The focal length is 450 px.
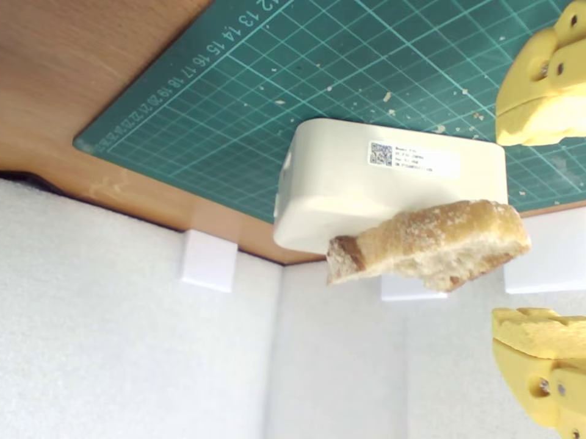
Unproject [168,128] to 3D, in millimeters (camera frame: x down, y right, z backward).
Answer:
(-70, -96, -339)

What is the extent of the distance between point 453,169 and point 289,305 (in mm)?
391

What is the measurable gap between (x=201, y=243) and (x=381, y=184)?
34.6 cm

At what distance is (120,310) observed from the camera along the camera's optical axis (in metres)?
0.51

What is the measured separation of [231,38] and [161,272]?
373 mm

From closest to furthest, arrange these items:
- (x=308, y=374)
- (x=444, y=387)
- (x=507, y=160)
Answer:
(x=507, y=160), (x=444, y=387), (x=308, y=374)

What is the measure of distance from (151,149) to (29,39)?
0.13m

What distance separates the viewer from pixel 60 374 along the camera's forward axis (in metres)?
0.46

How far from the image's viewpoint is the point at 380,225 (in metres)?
0.30

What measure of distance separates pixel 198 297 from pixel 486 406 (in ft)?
1.13

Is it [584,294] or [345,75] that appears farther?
[584,294]

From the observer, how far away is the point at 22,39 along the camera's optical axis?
0.27 meters

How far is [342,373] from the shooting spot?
54.6cm

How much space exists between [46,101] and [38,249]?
206mm

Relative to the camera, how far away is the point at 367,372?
520mm

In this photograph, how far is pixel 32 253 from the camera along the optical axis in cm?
46.2

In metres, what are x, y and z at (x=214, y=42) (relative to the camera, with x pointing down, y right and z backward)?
(-0.099, -0.044, -0.251)

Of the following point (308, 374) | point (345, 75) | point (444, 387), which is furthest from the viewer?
point (308, 374)

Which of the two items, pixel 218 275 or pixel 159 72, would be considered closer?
pixel 159 72

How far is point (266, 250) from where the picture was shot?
2.086 ft

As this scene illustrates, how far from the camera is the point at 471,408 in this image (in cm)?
42.9

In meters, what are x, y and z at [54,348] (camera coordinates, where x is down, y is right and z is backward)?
(0.138, -0.255, -0.459)

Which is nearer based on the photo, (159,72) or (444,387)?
(159,72)
